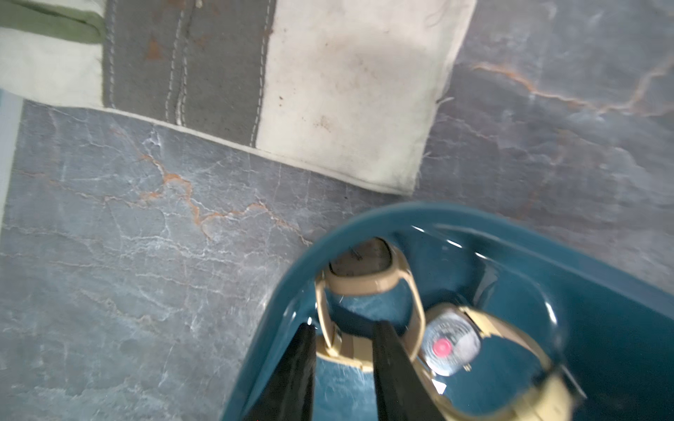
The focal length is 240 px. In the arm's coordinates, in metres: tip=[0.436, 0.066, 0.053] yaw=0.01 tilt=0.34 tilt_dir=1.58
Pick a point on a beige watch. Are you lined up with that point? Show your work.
Beige watch: at (342, 348)
Spot straight below the gripper: (340, 292)
Gap right in the image ≈ 0.001 m
Gap up in the image ≈ -0.024 m
Image right, in the arm's axes = (cos(yaw), sin(yaw)) = (cos(0.01), sin(0.01)) = (1.000, 0.010)
Image up, in the arm's axes = (-sin(yaw), cos(yaw)) = (-0.010, 1.000)
Move = gap right × image right + gap up × image up = 0.001 × (1.000, 0.010) + (-0.024) × (-0.010, 1.000) = (0.001, -0.024) m
Goal = tip + move = (0.436, 0.066) + (0.001, -0.024) = (0.437, 0.042) m
Distance to move = √(0.001² + (-0.024)²) = 0.024 m
Lined up (within 0.02 m)? 0.024 ≥ 0.02, so no
